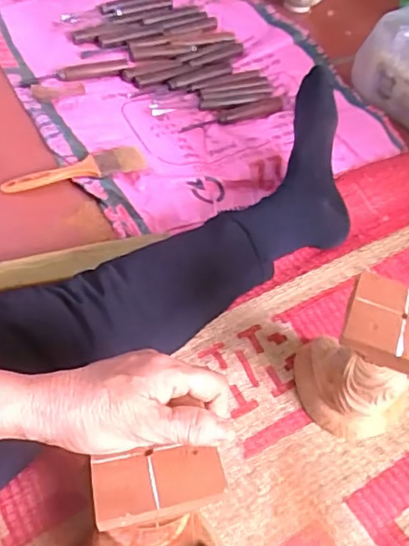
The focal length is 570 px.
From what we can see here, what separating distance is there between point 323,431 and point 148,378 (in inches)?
10.45

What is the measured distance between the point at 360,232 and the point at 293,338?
7.61 inches

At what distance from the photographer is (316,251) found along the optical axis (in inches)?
27.24

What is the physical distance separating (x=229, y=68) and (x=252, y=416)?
1.969 ft

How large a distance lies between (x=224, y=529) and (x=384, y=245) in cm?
39.2

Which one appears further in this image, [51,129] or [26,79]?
[26,79]

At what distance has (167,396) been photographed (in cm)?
35.3

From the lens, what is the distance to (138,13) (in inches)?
39.76

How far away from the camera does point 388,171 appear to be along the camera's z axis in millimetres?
783

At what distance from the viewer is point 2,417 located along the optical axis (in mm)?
323

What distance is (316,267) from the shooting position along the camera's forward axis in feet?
2.206

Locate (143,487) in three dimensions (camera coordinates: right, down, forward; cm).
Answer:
(-3.6, 12.6, 32.9)

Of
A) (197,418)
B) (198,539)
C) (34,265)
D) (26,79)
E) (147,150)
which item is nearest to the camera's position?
(197,418)

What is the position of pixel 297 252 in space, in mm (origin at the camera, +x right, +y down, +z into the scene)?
(113, -24, 689)

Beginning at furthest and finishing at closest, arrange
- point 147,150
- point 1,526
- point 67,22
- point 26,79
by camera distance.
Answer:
point 67,22 > point 26,79 > point 147,150 > point 1,526

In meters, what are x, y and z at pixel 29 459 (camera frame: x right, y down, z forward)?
(-0.153, 0.163, 0.491)

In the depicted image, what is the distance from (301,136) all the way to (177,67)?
327 millimetres

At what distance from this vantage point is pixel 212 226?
0.624 meters

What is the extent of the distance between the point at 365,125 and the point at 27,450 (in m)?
0.647

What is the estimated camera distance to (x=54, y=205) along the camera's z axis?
71.2cm

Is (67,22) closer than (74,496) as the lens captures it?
No

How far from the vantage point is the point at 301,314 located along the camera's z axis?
24.42 inches

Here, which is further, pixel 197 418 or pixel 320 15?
pixel 320 15
